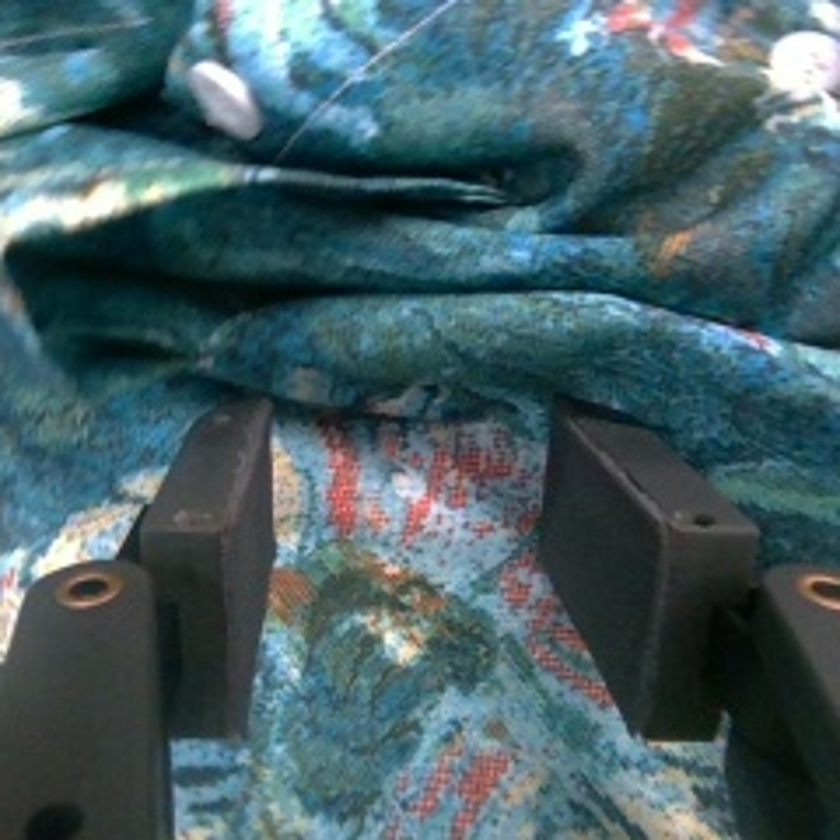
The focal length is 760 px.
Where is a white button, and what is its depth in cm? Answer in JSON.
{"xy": [222, 96], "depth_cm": 9.5}
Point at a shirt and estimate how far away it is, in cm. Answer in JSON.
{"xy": [568, 225], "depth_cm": 9.2}
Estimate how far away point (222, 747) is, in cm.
8.3
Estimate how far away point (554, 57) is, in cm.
9.1
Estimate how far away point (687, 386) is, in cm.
8.7
